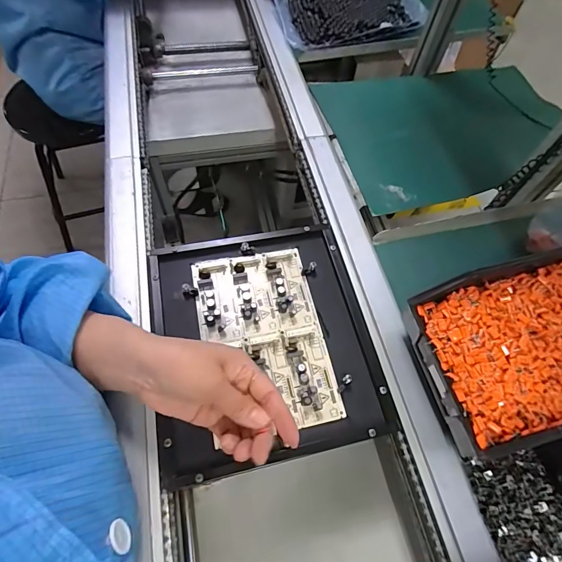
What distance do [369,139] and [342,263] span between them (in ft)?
0.823

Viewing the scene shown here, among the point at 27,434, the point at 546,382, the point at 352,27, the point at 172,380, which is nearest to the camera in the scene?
the point at 27,434

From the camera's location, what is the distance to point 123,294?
1.436ft

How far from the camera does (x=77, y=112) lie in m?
0.896

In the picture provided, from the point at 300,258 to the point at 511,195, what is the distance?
335 millimetres

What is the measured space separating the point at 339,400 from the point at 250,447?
0.132 meters

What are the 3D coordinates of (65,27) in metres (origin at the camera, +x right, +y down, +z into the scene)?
(-0.434, -0.512, 0.732)

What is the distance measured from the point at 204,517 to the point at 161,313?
0.772 ft

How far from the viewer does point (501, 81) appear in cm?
69.3

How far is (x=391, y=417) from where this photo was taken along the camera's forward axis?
1.310ft

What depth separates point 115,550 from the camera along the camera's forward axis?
254 mm

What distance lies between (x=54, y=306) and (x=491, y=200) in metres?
0.588

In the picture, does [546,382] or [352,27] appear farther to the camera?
[352,27]

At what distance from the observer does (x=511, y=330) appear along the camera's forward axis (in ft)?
1.222

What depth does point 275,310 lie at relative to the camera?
45.1cm

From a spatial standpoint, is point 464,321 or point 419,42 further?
point 419,42

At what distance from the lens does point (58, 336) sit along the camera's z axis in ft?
1.087

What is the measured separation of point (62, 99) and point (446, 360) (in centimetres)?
97.8

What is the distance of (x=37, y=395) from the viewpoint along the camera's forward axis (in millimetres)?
262

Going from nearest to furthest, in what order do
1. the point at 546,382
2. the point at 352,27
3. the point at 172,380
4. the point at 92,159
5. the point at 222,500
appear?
the point at 172,380, the point at 546,382, the point at 222,500, the point at 352,27, the point at 92,159

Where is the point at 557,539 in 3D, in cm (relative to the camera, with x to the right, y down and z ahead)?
(24.5, 22.8, 35.1)

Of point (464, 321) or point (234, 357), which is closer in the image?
point (234, 357)

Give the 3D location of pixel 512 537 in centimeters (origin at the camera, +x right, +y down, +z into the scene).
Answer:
(20.6, 22.7, 35.4)
